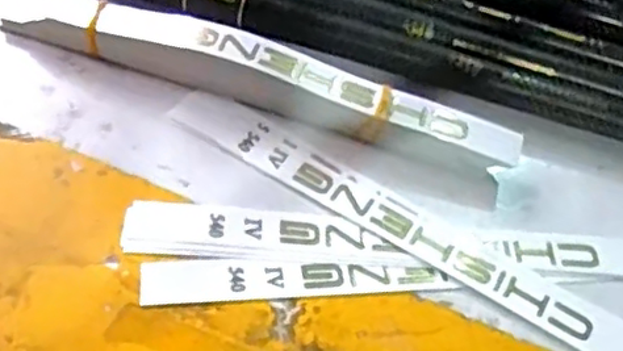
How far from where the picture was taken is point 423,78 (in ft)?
1.26

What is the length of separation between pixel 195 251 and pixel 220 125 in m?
0.07

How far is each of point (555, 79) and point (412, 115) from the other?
8.3 centimetres

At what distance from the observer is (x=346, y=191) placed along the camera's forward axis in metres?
0.35

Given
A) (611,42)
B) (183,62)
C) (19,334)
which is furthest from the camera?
(611,42)

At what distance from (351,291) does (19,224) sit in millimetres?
140

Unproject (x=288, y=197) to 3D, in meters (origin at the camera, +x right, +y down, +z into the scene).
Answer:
(-0.010, 0.010, 0.344)

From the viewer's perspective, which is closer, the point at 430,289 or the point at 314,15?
the point at 430,289

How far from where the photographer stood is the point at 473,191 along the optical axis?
14.07 inches

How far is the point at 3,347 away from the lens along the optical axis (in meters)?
0.28

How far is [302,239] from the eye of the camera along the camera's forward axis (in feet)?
1.09

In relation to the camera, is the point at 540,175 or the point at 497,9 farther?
the point at 497,9

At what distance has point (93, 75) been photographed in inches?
14.64

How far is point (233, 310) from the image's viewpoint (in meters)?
0.31

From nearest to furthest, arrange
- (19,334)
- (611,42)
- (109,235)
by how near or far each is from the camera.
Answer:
(19,334), (109,235), (611,42)

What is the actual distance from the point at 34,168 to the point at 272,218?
107 mm

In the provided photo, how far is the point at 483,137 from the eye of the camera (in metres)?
0.36

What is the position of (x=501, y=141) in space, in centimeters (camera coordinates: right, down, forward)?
(8.8, -1.6, 36.5)

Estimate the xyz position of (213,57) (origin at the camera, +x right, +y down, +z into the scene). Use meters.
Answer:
(-0.046, -0.055, 0.359)

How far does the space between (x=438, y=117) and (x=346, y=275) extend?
8.9 cm

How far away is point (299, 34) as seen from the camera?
1.277 feet

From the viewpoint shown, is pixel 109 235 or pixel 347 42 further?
pixel 347 42

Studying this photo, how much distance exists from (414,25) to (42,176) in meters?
0.20
